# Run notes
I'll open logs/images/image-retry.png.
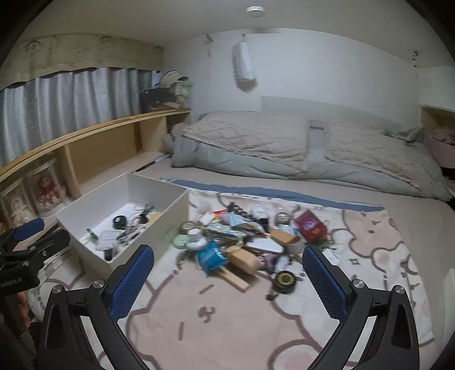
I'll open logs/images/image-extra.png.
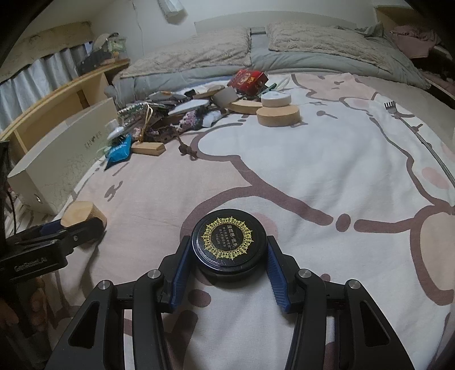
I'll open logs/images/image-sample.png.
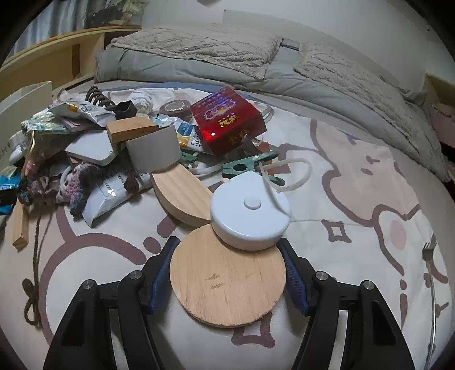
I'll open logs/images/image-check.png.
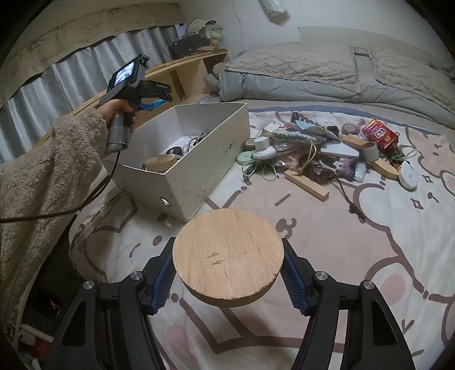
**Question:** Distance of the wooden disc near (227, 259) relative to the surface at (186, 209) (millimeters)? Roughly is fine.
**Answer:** Roughly 215 mm in a straight line.

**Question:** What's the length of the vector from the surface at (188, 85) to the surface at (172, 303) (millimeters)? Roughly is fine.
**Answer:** Approximately 1260 mm.

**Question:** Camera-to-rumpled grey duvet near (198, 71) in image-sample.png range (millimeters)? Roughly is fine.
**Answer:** 489 mm, roughly.

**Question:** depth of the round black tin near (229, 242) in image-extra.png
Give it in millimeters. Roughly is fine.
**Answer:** I'd estimate 103 mm.

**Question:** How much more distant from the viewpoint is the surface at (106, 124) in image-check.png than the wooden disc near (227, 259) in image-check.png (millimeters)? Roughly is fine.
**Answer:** 122 mm behind.

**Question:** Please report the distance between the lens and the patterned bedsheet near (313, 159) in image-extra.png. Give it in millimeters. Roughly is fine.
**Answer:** It's about 158 mm away.

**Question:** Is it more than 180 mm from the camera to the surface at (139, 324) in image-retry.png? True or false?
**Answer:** True.

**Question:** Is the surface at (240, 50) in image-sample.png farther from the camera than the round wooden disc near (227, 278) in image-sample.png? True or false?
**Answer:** True.

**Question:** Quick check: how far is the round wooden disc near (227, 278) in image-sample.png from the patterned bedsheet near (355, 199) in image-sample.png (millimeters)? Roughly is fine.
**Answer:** ~174 mm

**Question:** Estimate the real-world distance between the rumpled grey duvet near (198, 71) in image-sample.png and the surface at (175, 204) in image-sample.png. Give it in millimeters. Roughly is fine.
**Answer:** I get 578 mm.

